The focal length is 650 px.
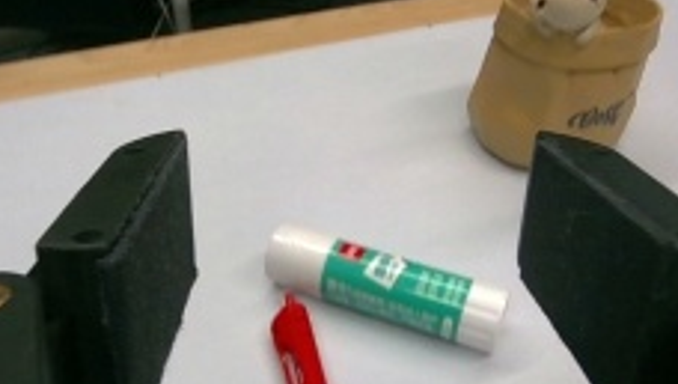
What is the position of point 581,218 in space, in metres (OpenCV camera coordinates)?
(0.036, 0.004, 0.096)

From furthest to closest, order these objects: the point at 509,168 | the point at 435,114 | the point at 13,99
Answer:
the point at 13,99
the point at 435,114
the point at 509,168

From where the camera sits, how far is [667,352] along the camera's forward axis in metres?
0.08

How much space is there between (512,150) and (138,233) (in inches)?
10.98

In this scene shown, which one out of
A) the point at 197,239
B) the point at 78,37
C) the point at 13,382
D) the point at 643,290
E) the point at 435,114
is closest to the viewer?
the point at 13,382

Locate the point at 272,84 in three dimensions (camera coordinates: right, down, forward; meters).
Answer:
(-0.044, -0.069, 0.419)

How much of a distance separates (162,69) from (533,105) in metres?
0.28

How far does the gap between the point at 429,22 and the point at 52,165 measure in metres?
0.32

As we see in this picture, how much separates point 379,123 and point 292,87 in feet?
0.23

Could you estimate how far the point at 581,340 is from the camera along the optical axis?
9.7cm

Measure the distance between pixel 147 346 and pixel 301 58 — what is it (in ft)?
1.25

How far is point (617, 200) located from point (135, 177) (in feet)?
0.22

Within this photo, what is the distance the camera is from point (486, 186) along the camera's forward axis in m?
0.33

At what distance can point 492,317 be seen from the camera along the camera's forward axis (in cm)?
23.6

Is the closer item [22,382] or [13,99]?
[22,382]

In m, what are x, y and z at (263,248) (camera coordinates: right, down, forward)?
(-0.035, 0.026, 0.296)

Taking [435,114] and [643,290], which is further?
[435,114]

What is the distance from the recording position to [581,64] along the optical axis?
0.30 metres

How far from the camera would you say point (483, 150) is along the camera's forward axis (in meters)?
0.36

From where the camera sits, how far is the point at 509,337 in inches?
10.09

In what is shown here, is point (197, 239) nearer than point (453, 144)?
Yes

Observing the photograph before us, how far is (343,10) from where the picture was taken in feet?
1.81

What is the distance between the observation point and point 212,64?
477 mm
